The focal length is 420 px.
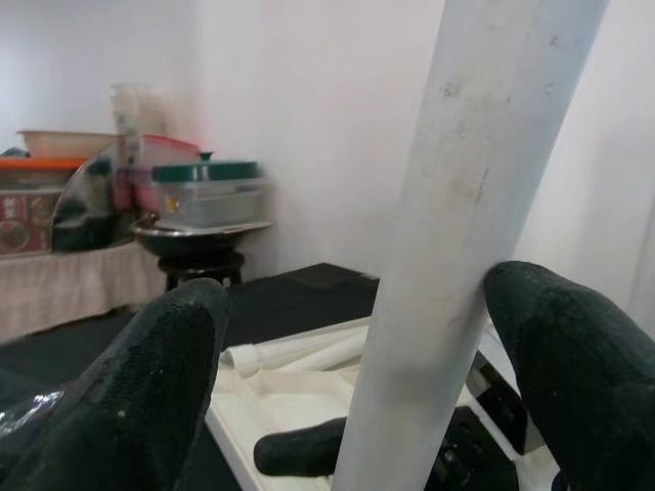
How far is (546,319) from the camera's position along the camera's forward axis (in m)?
0.076

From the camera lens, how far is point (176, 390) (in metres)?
0.069

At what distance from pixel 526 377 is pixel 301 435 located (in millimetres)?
138

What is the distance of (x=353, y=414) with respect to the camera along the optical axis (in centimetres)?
12.9

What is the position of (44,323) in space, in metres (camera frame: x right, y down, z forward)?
(-0.788, 0.214, 1.135)

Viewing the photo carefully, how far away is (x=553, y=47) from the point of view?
81mm

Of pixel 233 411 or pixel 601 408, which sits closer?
pixel 601 408

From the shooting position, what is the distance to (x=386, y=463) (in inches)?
4.79

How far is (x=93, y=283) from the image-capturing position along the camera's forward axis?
3.998 ft

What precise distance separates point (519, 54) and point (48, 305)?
134.6 centimetres

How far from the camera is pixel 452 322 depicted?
0.102m

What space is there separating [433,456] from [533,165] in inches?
3.56

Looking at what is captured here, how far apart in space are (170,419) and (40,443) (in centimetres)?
1.7

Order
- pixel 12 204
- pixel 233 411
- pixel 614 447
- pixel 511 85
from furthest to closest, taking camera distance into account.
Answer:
1. pixel 12 204
2. pixel 233 411
3. pixel 511 85
4. pixel 614 447

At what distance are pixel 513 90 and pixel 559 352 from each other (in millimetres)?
51

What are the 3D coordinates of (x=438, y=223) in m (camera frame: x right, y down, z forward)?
(0.025, -0.005, 0.096)

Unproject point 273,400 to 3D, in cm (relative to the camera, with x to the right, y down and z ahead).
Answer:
(-7.1, 19.1, 51.3)

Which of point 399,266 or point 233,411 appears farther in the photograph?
point 233,411

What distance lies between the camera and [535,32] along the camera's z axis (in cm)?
8.0

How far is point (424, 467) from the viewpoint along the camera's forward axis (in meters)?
0.125

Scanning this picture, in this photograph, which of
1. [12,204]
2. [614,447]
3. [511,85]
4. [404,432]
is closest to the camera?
[614,447]

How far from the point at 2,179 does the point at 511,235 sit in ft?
4.216
